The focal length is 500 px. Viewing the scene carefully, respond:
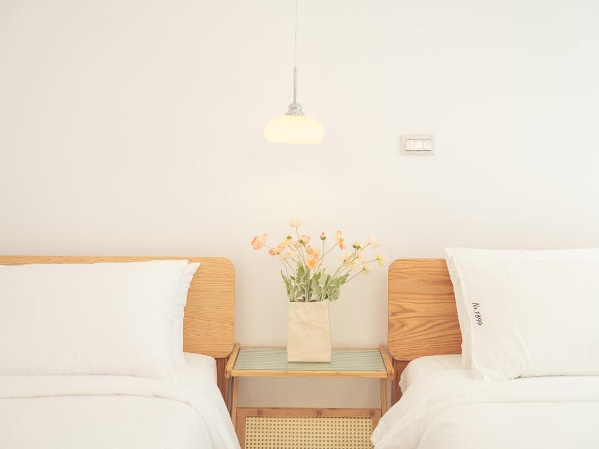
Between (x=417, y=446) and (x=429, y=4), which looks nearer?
(x=417, y=446)

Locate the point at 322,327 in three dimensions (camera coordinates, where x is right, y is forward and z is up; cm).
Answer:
(9, 193, -40)

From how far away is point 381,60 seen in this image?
85.2 inches

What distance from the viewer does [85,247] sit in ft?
7.19

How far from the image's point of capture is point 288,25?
85.3 inches

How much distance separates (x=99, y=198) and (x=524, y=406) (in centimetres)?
181

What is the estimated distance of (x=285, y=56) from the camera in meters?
2.17

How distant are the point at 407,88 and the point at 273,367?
4.25 feet

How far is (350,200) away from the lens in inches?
85.6

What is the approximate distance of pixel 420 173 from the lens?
2168mm

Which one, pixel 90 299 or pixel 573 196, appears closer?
pixel 90 299

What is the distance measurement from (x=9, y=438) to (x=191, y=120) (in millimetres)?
1384

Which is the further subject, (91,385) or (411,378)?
(411,378)

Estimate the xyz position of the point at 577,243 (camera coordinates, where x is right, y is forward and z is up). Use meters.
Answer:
(1.21, 2.18, -0.08)

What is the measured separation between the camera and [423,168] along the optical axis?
2166 mm

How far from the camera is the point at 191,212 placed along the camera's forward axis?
7.15ft

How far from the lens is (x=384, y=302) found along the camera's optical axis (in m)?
2.19

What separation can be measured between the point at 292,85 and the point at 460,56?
0.74 meters

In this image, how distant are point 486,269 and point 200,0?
1.63 metres

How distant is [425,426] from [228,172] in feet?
4.17

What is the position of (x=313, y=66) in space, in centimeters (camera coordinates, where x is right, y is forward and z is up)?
(6, 217, 69)
